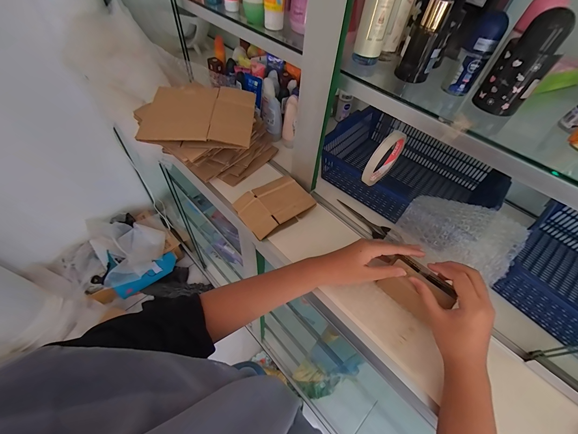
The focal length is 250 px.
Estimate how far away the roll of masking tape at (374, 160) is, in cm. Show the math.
Edges: (402, 132), (365, 184)
Physical span: about 9.8 cm
Apparent span = sqrt((402 - 365)^2 + (184 - 132)^2) = 64 px
Depth = focal length * physical span / apparent span = 250 * 9.8 / 64 = 38.3 cm
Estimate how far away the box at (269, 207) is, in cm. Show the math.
Edges: (243, 223), (301, 186)
Physical span: about 13.7 cm
Apparent span = sqrt((301 - 243)^2 + (223 - 186)^2) = 69 px
Depth = focal length * physical span / apparent span = 250 * 13.7 / 69 = 49.6 cm
